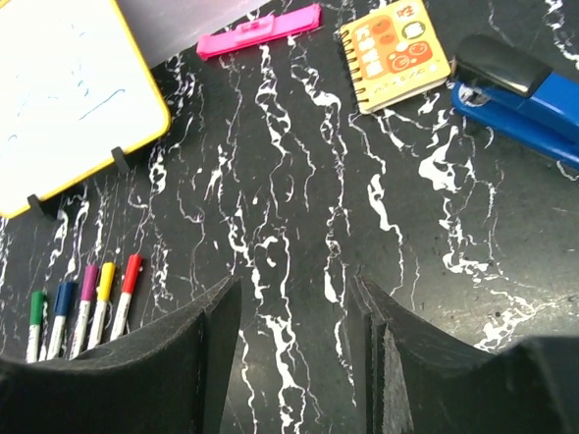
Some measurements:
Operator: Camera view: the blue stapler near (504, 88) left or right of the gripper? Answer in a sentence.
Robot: For alignment with the blue stapler near (504, 88), the direction of travel is right.
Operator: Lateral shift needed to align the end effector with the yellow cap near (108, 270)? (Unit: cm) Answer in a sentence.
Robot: Compared with the fingertips, the yellow cap near (108, 270) sits off to the side by 22.0 cm to the left.
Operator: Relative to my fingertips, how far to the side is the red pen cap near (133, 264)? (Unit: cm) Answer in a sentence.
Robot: Compared with the fingertips, the red pen cap near (133, 264) sits off to the side by 18.4 cm to the left.
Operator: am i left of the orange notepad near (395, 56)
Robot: Yes.
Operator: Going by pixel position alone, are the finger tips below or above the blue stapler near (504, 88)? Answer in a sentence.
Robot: The finger tips appear below the blue stapler near (504, 88) in the camera image.
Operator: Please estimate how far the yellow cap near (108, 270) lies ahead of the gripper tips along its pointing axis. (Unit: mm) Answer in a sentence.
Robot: For the fingertips to be even with the yellow cap near (108, 270), the arm must advance 168 mm.
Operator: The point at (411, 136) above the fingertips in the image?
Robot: Yes.
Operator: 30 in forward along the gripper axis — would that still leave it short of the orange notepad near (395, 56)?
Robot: No.
